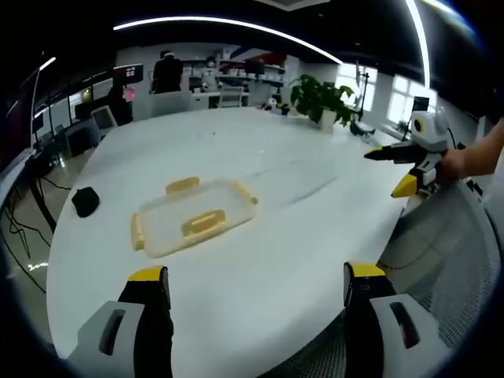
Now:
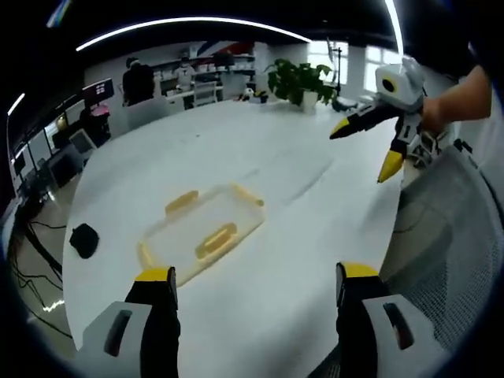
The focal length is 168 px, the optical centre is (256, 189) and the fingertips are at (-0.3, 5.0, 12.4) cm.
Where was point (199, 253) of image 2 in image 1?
[185, 231]
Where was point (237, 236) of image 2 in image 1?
[225, 224]
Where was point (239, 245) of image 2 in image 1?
[225, 233]
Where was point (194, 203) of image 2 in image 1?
[193, 189]
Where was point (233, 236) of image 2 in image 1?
[220, 223]
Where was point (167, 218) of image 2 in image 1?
[166, 197]
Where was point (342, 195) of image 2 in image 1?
[339, 210]
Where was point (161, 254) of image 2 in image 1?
[151, 227]
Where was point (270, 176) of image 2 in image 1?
[272, 180]
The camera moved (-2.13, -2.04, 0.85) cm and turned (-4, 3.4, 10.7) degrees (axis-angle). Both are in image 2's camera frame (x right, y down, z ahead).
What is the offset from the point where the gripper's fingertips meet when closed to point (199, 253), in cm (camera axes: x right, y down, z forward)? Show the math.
In image 1: (185, 231)
Lens distortion: too large to triangulate
Estimated depth ≈ 17.4 cm
Right of the camera ≈ -6.5 cm
Down from the camera ≈ 7.4 cm
From the fingertips = (right, down, depth) − fingertips = (-6.5, 7.4, 17.4) − (-0.3, 5.0, 12.4) = (-6.2, 2.4, 5.0) cm
If I closed now, would that point be between the fingertips? no
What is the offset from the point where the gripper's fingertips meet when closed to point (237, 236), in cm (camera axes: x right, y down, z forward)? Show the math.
In image 1: (225, 224)
Lens distortion: small
Corrected for the turn = (225, 224) rotated by (4, -3.4, -10.7) degrees = (221, 218)
Parallax in y = 218 − 236 = -18 px
Pixels from centre = 218 − 189 = 29 px
Depth = (focal length × move down − pixels from centre × move ahead) ÷ parallax = (168 × (-2.04) − 29 × 0.85) ÷ (-18) = (-342.72 − 24.65) ÷ (-18) = -367.37 ÷ (-18) = 20.4 cm
Right of the camera ≈ -2.4 cm
Down from the camera ≈ 5.9 cm
From the fingertips = (right, down, depth) − fingertips = (-2.4, 5.9, 20.4) − (-0.3, 5.0, 12.4) = (-2.1, 0.9, 8.0) cm
If I closed now, would that point be between the fingertips? no
